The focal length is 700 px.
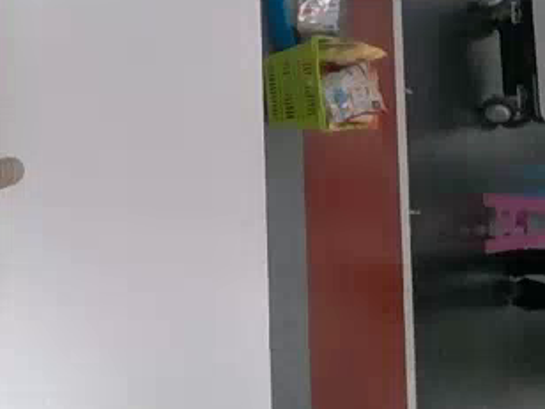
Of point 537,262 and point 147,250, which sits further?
point 537,262

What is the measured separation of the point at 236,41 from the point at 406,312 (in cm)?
263.1

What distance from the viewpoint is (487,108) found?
3954 millimetres

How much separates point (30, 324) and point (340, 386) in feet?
7.17

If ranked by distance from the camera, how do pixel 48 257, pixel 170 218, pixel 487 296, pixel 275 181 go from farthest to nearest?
pixel 487 296, pixel 275 181, pixel 170 218, pixel 48 257

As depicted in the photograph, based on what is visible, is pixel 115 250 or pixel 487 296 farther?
pixel 487 296

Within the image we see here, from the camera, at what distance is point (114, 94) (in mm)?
283

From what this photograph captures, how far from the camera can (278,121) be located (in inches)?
76.69

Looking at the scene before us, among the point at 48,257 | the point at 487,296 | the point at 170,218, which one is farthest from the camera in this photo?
the point at 487,296

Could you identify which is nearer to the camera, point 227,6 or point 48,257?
point 48,257

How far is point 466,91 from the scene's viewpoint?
3815 millimetres

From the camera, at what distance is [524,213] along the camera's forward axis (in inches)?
156.35

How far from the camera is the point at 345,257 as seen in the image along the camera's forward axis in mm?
2404

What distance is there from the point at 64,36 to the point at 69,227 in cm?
7.4

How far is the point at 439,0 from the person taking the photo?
3.45 m

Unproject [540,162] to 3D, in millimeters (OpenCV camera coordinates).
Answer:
(2067, -335, 5546)

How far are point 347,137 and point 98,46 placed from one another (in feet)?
7.25

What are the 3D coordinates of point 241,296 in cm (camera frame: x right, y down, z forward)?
(-1.6, 4.7, 36.0)

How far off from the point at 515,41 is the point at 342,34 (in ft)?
7.21

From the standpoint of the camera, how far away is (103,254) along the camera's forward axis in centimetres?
27.6

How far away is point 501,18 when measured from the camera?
406.9 cm

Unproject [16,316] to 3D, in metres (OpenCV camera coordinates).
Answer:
(-0.089, 0.039, 0.239)
